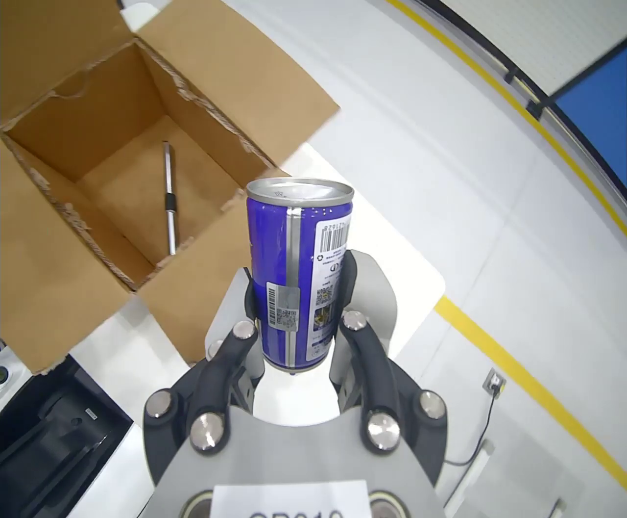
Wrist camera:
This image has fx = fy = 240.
Let's figure out how wide the blue drink can @ (299,273) is.
Answer: 4 centimetres.
I want to know how far the blue drink can @ (299,273) is from the camera.
A: 9 centimetres
B: 5 centimetres
Answer: A
Longest visible extent of the blue drink can @ (299,273)?
A: 9 centimetres
B: 6 centimetres
Answer: A
